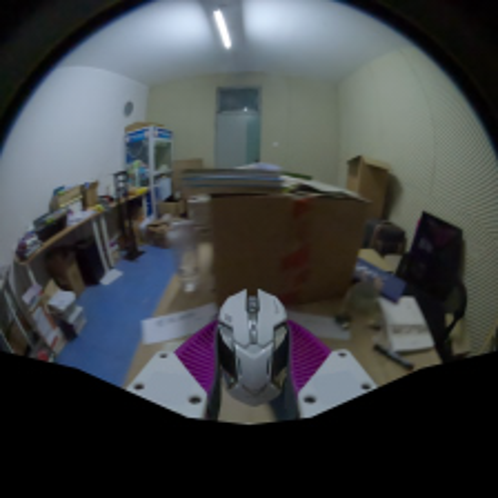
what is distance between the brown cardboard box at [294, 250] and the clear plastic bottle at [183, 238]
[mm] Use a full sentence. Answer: A string stretched from the brown cardboard box at [294, 250] to the clear plastic bottle at [183, 238] would measure 295 millimeters.
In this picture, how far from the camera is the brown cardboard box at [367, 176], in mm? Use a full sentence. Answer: The photo places the brown cardboard box at [367, 176] at a depth of 1715 millimeters.
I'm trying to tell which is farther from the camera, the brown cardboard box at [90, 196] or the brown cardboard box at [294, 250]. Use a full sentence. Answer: Between the brown cardboard box at [90, 196] and the brown cardboard box at [294, 250], the greater distance from the camera belongs to the brown cardboard box at [90, 196].
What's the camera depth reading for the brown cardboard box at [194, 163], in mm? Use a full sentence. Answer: The brown cardboard box at [194, 163] sits 2971 millimeters from the camera.
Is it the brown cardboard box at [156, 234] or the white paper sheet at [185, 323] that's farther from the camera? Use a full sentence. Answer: Given the brown cardboard box at [156, 234] and the white paper sheet at [185, 323], the farther one from the lens is the brown cardboard box.
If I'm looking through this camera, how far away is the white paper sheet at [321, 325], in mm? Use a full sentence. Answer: The camera's distance to the white paper sheet at [321, 325] comes out to 463 millimeters.
